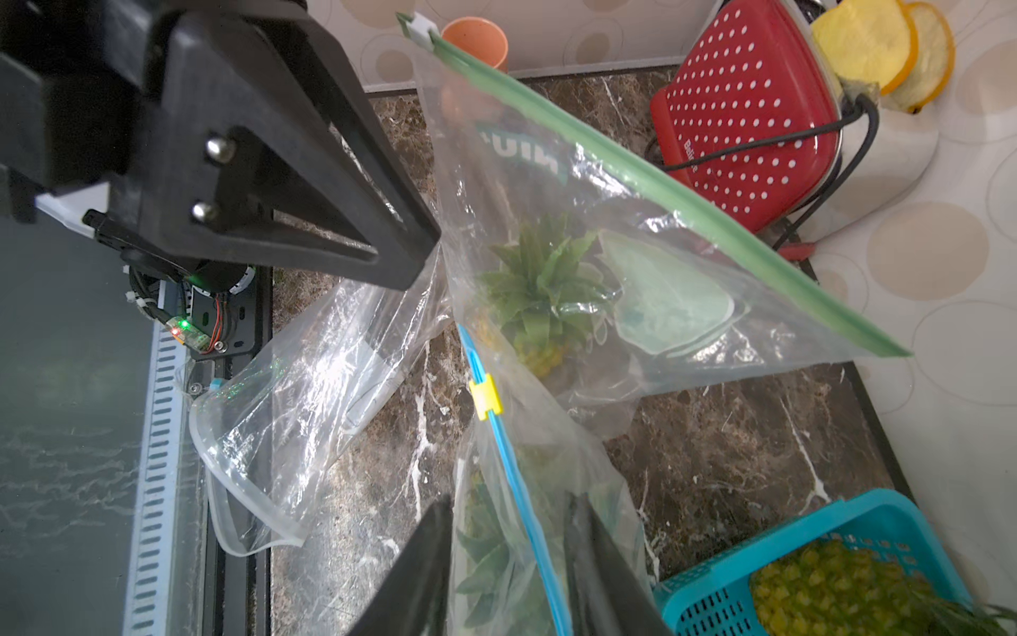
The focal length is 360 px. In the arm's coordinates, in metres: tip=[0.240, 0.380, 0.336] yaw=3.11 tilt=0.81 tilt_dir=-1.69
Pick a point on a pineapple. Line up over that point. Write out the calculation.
Pineapple: pixel (549, 301)
Where the gripper would land: (479, 469)
Error right in the image ≈ 0.040 m
Error up in the image ≈ 0.110 m
Image right, in the arm's axes = (cos(yaw), sin(yaw)) = (cos(3.11), sin(3.11)) = (-1.000, 0.032)
Image up, in the arm's axes = (-sin(yaw), cos(yaw)) = (-0.032, -1.000)
Move = error right × image right + error up × image up = 0.040 × (-1.000, 0.032) + 0.110 × (-0.032, -1.000) = (-0.044, -0.109) m
New position = tip + move = (0.240, 0.380) + (-0.044, -0.109) = (0.196, 0.271) m
Length of the move = √((-0.044)² + (-0.109)²) = 0.118 m
Lined up to begin with (within 0.02 m)? 0.118 ≥ 0.02, so no
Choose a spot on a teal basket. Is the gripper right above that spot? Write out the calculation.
Teal basket: pixel (715, 615)
Where the gripper would land: (479, 469)
Error right in the image ≈ 0.252 m
Error up in the image ≈ -0.131 m
Image right, in the arm's axes = (cos(yaw), sin(yaw)) = (cos(3.11), sin(3.11)) = (-1.000, 0.032)
Image up, in the arm's axes = (-sin(yaw), cos(yaw)) = (-0.032, -1.000)
Move = error right × image right + error up × image up = 0.252 × (-1.000, 0.032) + (-0.131) × (-0.032, -1.000) = (-0.248, 0.139) m
New position = tip + move = (0.240, 0.380) + (-0.248, 0.139) = (-0.008, 0.519) m
Length of the move = √((-0.248)² + 0.139²) = 0.284 m
Lined up (within 0.02 m)? 0.284 ≥ 0.02, so no
